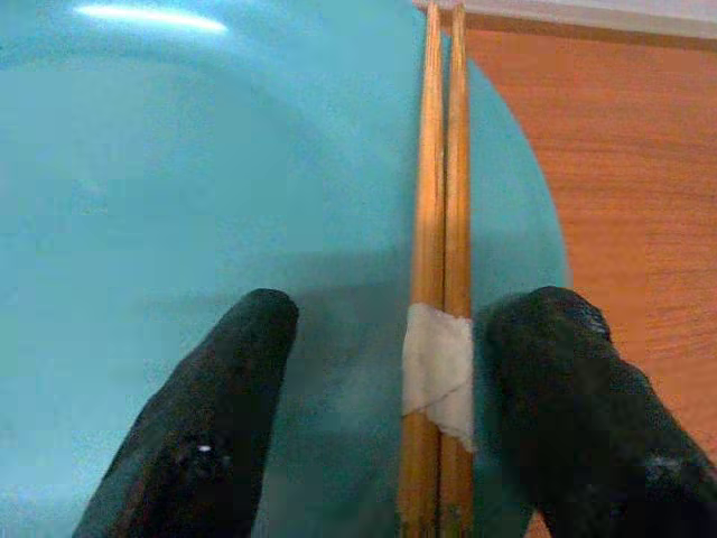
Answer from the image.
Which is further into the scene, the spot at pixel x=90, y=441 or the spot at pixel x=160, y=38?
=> spot at pixel x=160, y=38
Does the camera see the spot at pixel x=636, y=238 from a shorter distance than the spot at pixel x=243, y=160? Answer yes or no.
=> no
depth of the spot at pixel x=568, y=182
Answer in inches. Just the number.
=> 7
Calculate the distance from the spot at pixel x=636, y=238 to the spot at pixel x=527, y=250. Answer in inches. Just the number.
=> 3
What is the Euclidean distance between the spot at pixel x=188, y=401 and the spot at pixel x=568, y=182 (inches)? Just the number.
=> 6
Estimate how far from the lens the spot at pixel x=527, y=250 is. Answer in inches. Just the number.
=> 4
